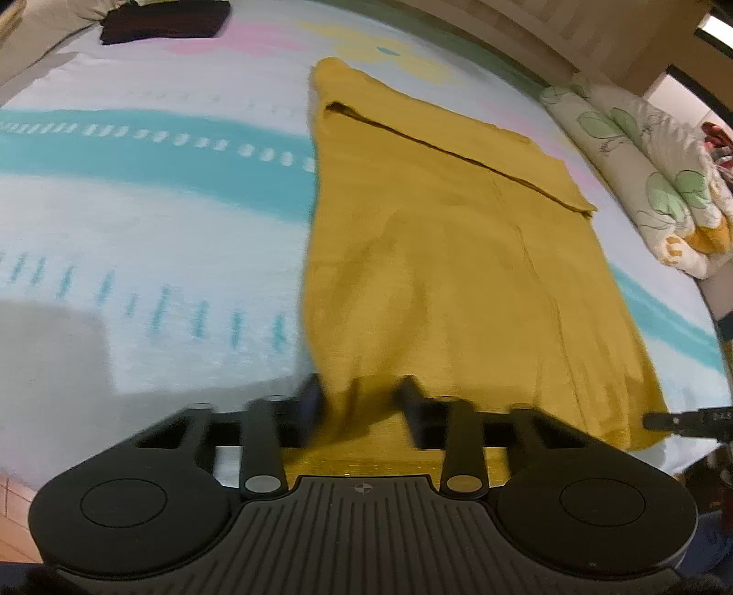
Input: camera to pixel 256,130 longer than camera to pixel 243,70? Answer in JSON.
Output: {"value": false}
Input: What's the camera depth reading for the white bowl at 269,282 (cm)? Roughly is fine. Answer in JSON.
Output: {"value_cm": null}
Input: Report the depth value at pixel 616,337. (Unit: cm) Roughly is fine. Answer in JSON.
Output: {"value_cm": 27}
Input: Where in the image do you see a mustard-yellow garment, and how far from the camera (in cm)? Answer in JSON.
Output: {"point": [439, 274], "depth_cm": 21}
